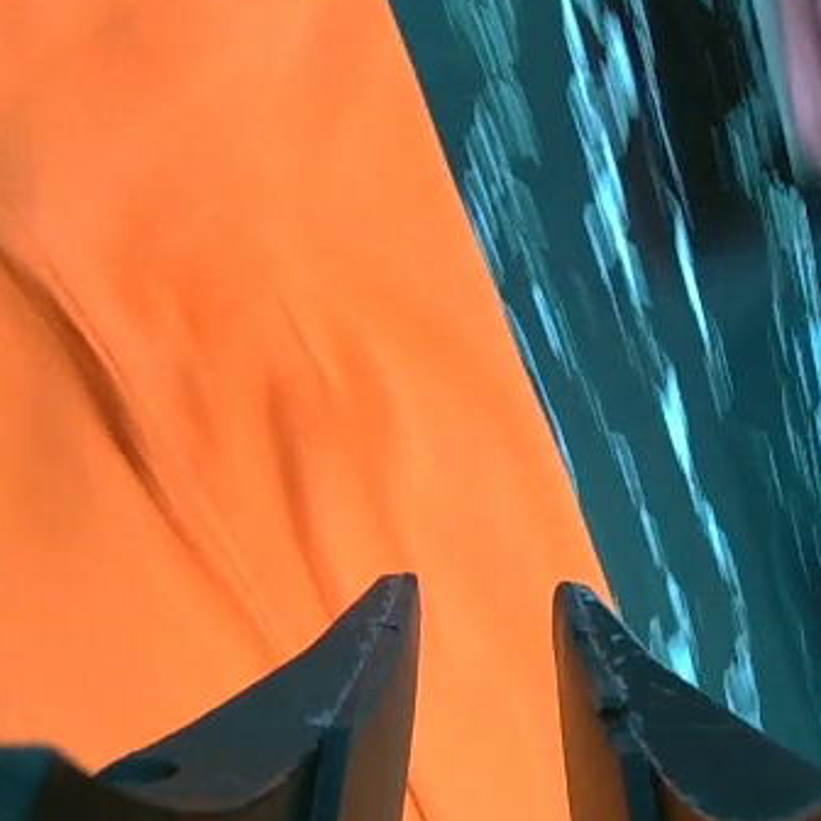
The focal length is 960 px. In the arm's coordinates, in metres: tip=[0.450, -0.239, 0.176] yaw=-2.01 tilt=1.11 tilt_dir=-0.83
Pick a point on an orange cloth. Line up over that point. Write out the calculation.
Orange cloth: pixel (142, 353)
Spot straight below the gripper: (152, 596)
Offset right in the image: about -0.008 m
Offset up in the image: about 0.070 m
Image right, in the arm's axes = (cos(yaw), sin(yaw)) = (cos(-2.01), sin(-2.01)) = (-0.425, -0.905)
Image up, in the arm's axes = (-sin(yaw), cos(yaw)) = (0.905, -0.425)
Move = offset right * image right + offset up * image up = -0.008 * (-0.425, -0.905) + 0.070 * (0.905, -0.425) = (0.067, -0.023) m
New position = tip + move = (0.450, -0.239) + (0.067, -0.023) = (0.517, -0.262) m
Length of the move = sqrt(0.067^2 + (-0.023)^2) = 0.071 m
Lined up before moving (within 0.02 m)? 0.071 >= 0.02, so no
